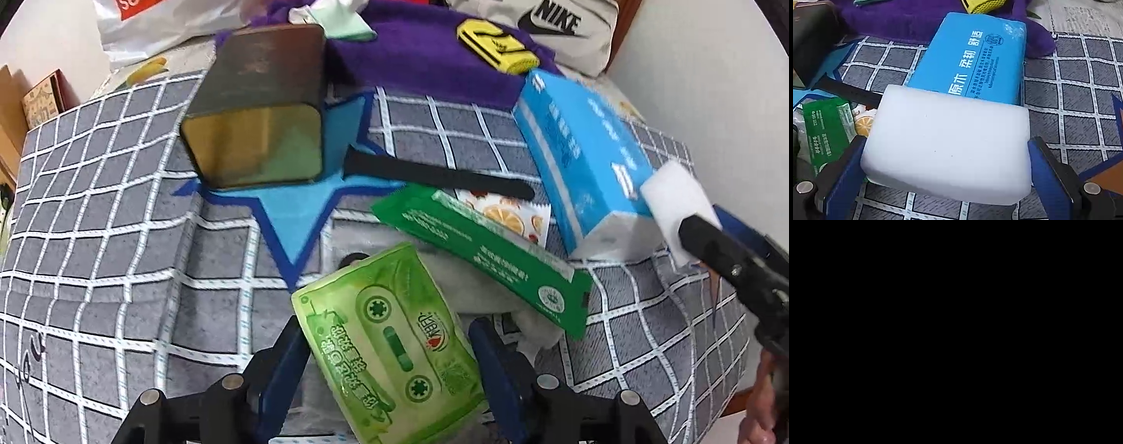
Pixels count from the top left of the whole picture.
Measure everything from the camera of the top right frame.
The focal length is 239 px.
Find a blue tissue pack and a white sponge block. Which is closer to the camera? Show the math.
Blue tissue pack: at (975, 53), depth ≈ 20.0 cm
White sponge block: at (951, 142), depth ≈ 10.7 cm
Depths: 10.7 < 20.0
Answer: white sponge block
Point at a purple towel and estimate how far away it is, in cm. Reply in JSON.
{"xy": [928, 3], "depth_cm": 37.9}
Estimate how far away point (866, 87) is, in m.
0.26
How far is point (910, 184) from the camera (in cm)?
9.7
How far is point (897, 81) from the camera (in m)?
0.27
